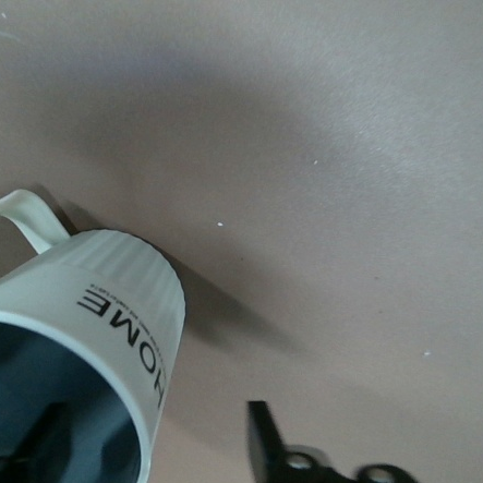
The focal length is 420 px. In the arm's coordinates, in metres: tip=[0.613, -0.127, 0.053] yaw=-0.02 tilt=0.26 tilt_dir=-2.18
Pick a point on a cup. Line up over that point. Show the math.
Cup: pixel (79, 327)
Where the gripper would land: (159, 416)
Gap right in the image ≈ -0.016 m
Gap up in the image ≈ 0.054 m
Image right, in the arm's axes = (cos(yaw), sin(yaw)) = (cos(-0.02), sin(-0.02)) = (1.000, -0.020)
Image up, in the arm's axes = (-sin(yaw), cos(yaw)) = (0.020, 1.000)
Move = gap right * image right + gap up * image up = -0.016 * (1.000, -0.020) + 0.054 * (0.020, 1.000) = (-0.015, 0.054) m
Goal = tip + move = (0.613, -0.127) + (-0.015, 0.054) = (0.598, -0.073) m
Distance to move = sqrt((-0.015)^2 + 0.054^2) = 0.056 m
Lined up before moving (within 0.02 m)? 0.056 >= 0.02, so no
